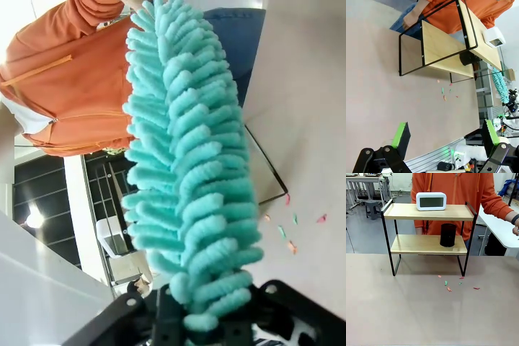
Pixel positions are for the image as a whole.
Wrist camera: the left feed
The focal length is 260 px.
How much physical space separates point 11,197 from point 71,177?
68.53 inches

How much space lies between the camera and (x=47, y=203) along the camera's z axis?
19.768 ft

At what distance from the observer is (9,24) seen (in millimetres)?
2978

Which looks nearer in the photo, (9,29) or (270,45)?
(270,45)

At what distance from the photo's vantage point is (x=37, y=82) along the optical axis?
608 mm

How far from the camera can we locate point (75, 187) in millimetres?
6163

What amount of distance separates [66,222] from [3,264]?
3.83 m

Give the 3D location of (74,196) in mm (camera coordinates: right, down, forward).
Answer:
(-2430, 564, 6074)

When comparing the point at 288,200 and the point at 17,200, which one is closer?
the point at 288,200

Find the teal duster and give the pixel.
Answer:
(189, 158)

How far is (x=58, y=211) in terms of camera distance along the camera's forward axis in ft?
19.63

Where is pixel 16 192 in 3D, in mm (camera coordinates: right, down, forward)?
(-4150, 478, 5982)

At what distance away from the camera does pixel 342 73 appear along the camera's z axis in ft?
0.91

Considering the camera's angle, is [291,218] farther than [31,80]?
No

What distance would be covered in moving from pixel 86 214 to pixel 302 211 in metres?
5.98

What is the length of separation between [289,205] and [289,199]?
0.044 feet

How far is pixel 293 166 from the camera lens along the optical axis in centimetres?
45.8

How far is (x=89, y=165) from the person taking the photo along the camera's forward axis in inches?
256.78
